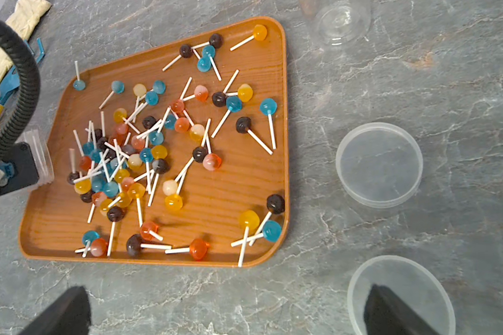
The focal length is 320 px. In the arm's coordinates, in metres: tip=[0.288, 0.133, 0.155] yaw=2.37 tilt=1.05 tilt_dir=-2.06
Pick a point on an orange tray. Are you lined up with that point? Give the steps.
Orange tray: pixel (235, 190)
Where the gripper would land if it went straight down: (322, 315)
Offset right in the picture ~ -0.058 m
Offset up in the picture ~ 0.087 m
Picture right, in the arm's axes = (cos(yaw), sin(yaw)) = (cos(2.37), sin(2.37)) = (-0.717, 0.697)
Picture up, in the arm's axes = (-sin(yaw), cos(yaw)) = (-0.697, -0.717)
Move = offset right * picture right + offset up * picture up = -0.058 * (-0.717, 0.697) + 0.087 * (-0.697, -0.717) = (-0.019, -0.103) m
Target = tip + move = (0.288, 0.133) + (-0.019, -0.103) = (0.269, 0.030) m
Length of the move = sqrt((-0.019)**2 + (-0.103)**2) = 0.105 m
Lined up (within 0.02 m)? 0.105 >= 0.02, so no
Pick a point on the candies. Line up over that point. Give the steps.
Candies: pixel (124, 156)
Where the gripper would land if it went straight down: (322, 315)
Offset right in the picture ~ -0.178 m
Offset up in the picture ~ 0.135 m
Picture right, in the arm's axes = (cos(yaw), sin(yaw)) = (cos(2.37), sin(2.37)) = (-0.717, 0.697)
Picture up, in the arm's axes = (-sin(yaw), cos(yaw)) = (-0.697, -0.717)
Move = offset right * picture right + offset up * picture up = -0.178 * (-0.717, 0.697) + 0.135 * (-0.697, -0.717) = (0.034, -0.221) m
Target = tip + move = (0.288, 0.133) + (0.034, -0.221) = (0.322, -0.088) m
Length of the move = sqrt(0.034**2 + (-0.221)**2) = 0.224 m
Lined up before the move (within 0.02 m)? 0.224 >= 0.02, so no
